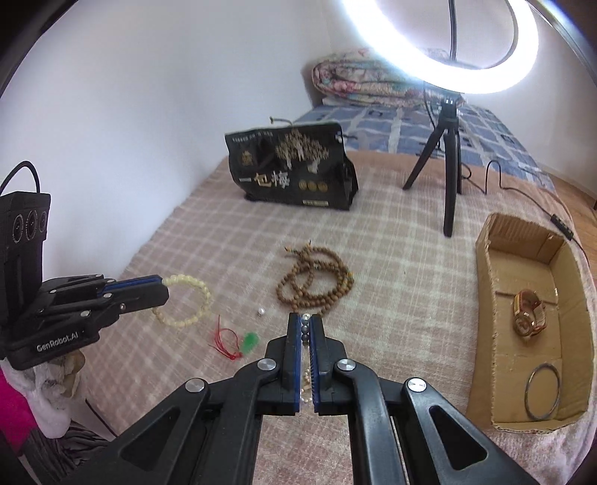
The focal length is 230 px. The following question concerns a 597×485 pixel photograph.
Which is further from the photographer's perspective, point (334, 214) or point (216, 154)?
point (216, 154)

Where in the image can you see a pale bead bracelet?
[187, 300]

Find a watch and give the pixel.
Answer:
[528,312]

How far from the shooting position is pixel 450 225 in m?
0.296

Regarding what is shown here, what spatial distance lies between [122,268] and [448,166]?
2.197 feet

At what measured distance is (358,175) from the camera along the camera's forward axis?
440mm

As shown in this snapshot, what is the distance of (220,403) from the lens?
0.062 m

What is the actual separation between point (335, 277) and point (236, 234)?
0.199 m

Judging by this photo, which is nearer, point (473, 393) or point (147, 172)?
point (473, 393)

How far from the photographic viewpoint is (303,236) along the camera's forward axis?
35.7 cm

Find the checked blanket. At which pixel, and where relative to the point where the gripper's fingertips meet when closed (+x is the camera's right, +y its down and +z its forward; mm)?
(403,284), offset (127, -6, 135)

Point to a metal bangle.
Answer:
(542, 392)

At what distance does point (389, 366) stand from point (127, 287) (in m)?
0.246

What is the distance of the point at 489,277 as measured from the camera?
0.582ft

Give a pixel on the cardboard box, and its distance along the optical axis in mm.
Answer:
(485, 336), 163 mm

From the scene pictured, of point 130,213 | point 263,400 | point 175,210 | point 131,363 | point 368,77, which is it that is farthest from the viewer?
point 368,77

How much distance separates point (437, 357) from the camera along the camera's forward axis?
19.6 centimetres

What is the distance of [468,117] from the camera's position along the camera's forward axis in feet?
2.263

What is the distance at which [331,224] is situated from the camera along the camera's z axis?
36.3 centimetres

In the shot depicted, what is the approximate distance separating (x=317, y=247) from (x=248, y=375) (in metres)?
0.268

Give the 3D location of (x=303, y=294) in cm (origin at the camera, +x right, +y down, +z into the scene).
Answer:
(0.3, 4.4, 28.2)

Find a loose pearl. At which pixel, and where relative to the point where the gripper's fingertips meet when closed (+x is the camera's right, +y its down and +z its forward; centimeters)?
(261, 310), offset (-5.0, 2.9, 15.5)

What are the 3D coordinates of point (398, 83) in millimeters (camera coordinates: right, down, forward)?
(440, -791, 731)
